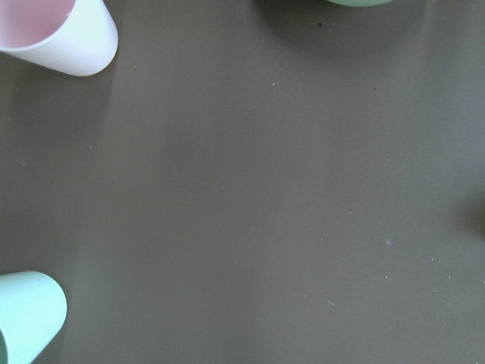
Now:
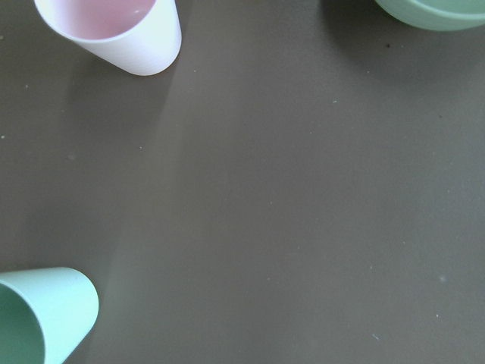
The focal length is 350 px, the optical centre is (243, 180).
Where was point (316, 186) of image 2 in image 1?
[263, 168]
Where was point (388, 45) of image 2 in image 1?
[320, 25]
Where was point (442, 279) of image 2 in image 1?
[389, 243]
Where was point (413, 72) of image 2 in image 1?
[345, 49]
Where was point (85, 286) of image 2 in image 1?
[49, 287]
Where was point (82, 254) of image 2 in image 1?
[45, 256]
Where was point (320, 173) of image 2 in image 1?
[266, 155]
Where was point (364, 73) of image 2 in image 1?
[299, 54]
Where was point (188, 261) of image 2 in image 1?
[148, 252]
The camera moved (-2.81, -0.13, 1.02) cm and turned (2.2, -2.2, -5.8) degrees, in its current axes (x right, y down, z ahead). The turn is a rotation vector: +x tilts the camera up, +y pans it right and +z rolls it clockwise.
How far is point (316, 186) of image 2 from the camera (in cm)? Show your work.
In image 1: (263, 168)
Lens distortion: small
Corrected for the turn = (263, 168) rotated by (-2.2, 2.2, 5.8) degrees = (277, 184)
Parallax in x = 277 - 316 = -39 px
Pixels from centre = 277 - 243 = 34 px
Depth = (focal length * move right - pixels from centre * move ahead) / parallax = (350 * (-2.81) - 34 * 1.02) / (-39) = (-983.5 - 34.68) / (-39) = -1018.18 / (-39) = 26.1 cm
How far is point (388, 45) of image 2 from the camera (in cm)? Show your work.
In image 1: (320, 25)
Lens distortion: small
Corrected for the turn = (320, 25) rotated by (-2.2, 2.2, 5.8) degrees = (347, 48)
Parallax in x = 347 - 388 = -41 px
Pixels from centre = 347 - 243 = 104 px
Depth = (focal length * move right - pixels from centre * move ahead) / parallax = (350 * (-2.81) - 104 * 1.02) / (-41) = (-983.5 - 106.08) / (-41) = -1089.58 / (-41) = 26.6 cm
